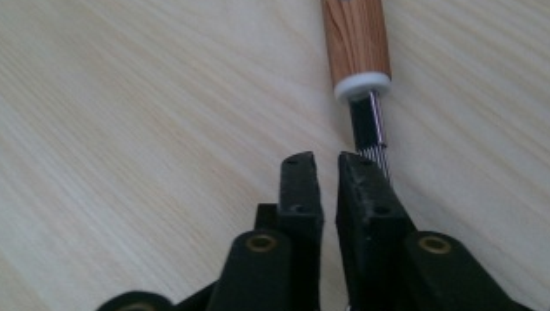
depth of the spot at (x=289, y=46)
15.7 centimeters.

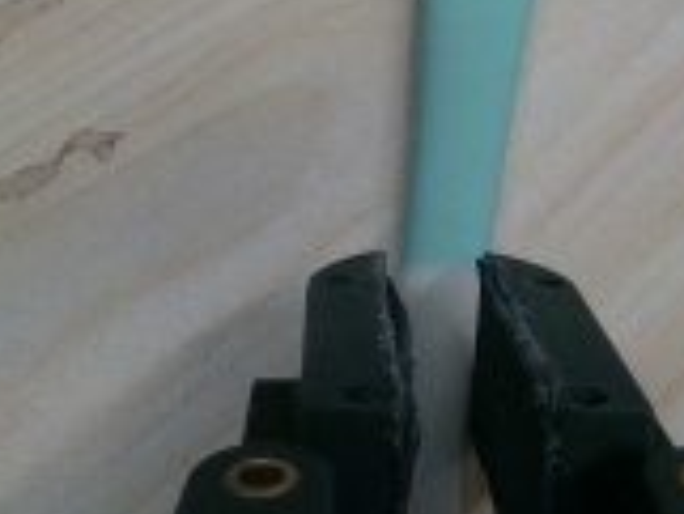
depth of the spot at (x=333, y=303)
8.9 centimeters.

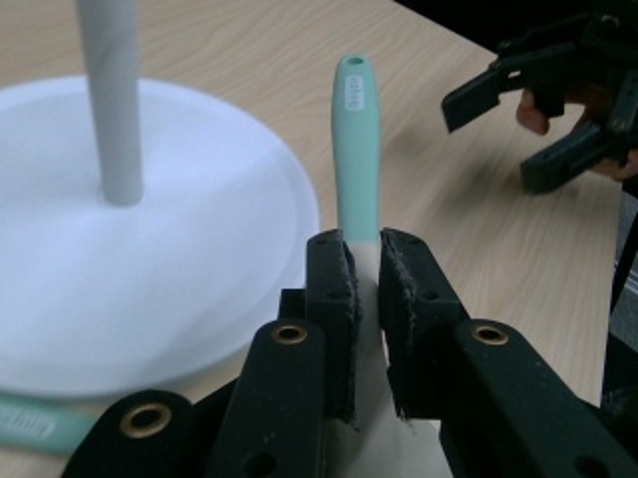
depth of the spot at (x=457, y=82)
42.2 centimeters.

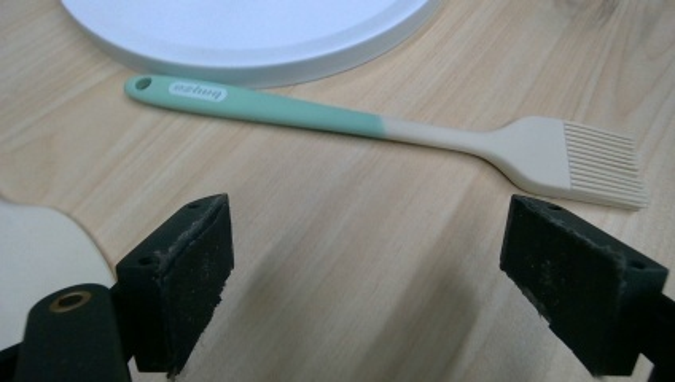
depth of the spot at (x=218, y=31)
15.1 centimeters.

